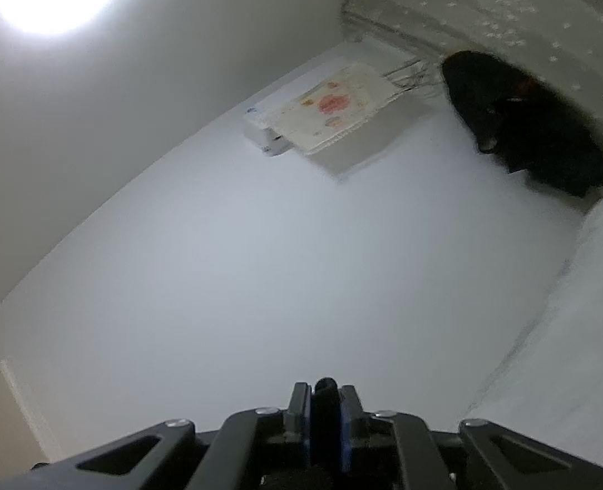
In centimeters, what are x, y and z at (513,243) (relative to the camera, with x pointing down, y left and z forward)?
(-3.2, -112.2, 200.2)

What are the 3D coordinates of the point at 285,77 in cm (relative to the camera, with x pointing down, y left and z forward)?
(-113.4, 11.4, 263.2)

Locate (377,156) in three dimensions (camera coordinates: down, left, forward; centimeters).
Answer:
(-51.5, -43.3, 232.7)

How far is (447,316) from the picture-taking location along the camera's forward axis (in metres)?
1.846

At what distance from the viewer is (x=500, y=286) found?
1892 millimetres

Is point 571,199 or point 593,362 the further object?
point 571,199

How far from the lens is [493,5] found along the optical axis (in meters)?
1.772

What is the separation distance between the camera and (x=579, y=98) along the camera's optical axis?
5.629 ft

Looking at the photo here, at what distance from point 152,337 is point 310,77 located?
5.970 feet

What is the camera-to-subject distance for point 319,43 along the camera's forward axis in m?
2.673

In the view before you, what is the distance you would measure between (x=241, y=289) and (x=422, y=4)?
1959mm

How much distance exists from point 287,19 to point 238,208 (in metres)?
1.287

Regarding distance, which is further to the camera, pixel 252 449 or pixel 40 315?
pixel 40 315

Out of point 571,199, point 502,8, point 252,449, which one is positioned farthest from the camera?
point 571,199

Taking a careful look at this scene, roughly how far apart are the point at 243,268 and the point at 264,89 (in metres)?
1.271

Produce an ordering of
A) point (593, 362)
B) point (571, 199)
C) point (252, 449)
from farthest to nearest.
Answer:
point (571, 199)
point (593, 362)
point (252, 449)

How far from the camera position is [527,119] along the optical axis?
188.5 centimetres

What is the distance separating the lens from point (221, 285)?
1.974 metres

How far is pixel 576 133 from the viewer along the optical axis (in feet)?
5.863

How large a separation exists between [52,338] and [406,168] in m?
2.151

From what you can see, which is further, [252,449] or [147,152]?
[147,152]

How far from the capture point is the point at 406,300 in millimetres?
1904

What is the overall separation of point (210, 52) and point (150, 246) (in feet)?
3.734
